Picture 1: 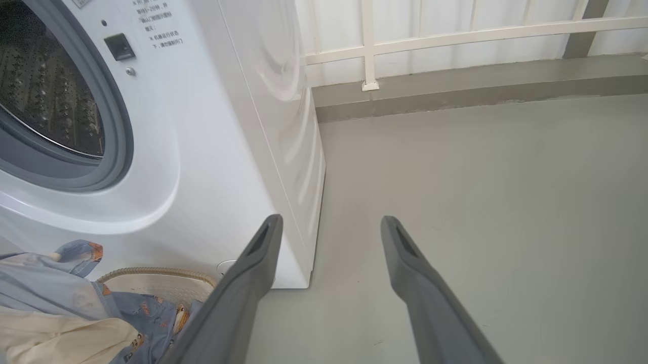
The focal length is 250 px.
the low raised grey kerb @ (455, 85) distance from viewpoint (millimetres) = 927
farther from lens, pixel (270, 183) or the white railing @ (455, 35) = white railing @ (455, 35)
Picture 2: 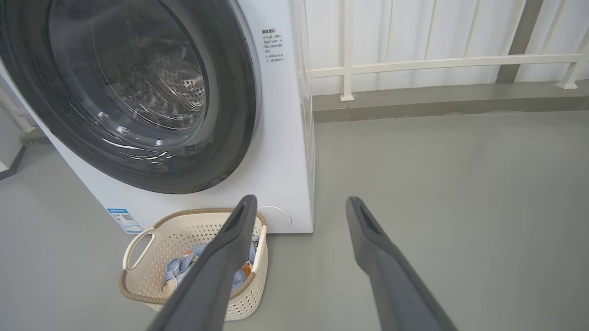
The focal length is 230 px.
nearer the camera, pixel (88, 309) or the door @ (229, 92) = door @ (229, 92)
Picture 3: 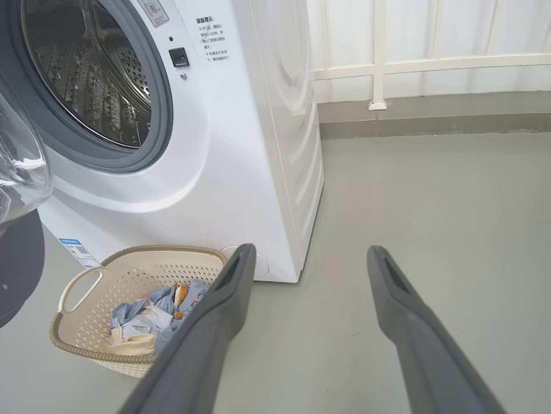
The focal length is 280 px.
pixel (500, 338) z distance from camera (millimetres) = 427
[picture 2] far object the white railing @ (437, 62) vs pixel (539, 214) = white railing @ (437, 62)
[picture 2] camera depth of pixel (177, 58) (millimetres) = 411
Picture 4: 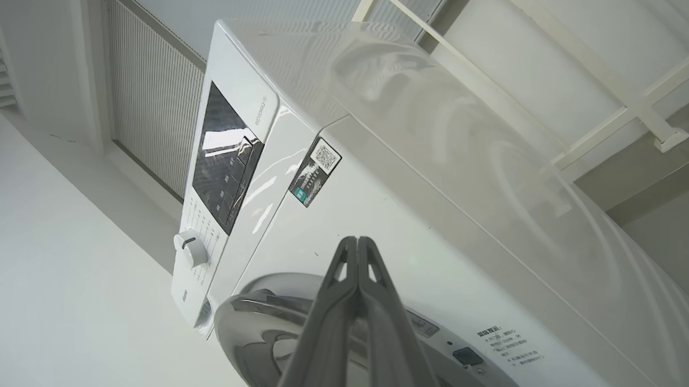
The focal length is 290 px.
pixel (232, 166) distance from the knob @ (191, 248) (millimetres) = 160
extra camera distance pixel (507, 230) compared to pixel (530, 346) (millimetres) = 57
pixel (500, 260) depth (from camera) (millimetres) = 231
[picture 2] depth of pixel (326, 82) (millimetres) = 1223
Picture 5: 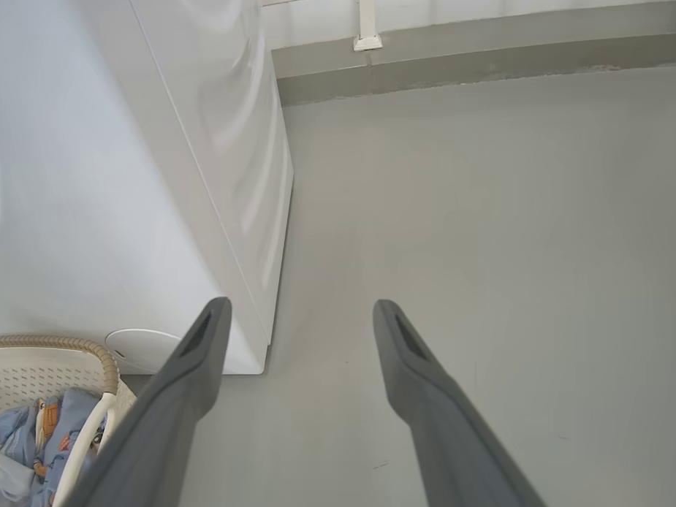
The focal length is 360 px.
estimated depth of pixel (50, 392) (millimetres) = 378
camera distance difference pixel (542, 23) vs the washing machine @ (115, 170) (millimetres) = 703
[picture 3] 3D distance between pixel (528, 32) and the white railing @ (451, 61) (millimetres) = 252
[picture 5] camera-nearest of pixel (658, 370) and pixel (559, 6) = pixel (658, 370)
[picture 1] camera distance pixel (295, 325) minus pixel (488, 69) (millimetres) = -552
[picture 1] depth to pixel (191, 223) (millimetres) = 366
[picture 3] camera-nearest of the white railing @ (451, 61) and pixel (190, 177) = pixel (190, 177)
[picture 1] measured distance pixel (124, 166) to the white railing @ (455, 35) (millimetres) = 1049
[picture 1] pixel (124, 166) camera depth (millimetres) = 328
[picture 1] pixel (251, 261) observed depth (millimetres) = 79
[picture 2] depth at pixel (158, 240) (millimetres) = 530
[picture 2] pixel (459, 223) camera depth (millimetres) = 581
